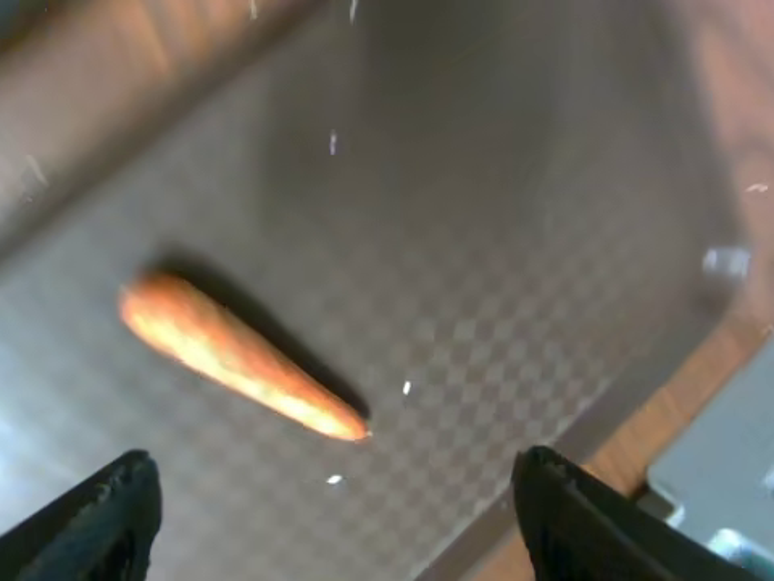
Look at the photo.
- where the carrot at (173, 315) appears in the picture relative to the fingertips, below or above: above
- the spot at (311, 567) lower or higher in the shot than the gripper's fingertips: lower
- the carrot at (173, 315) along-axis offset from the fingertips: 11 cm
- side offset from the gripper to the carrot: left: 6 cm
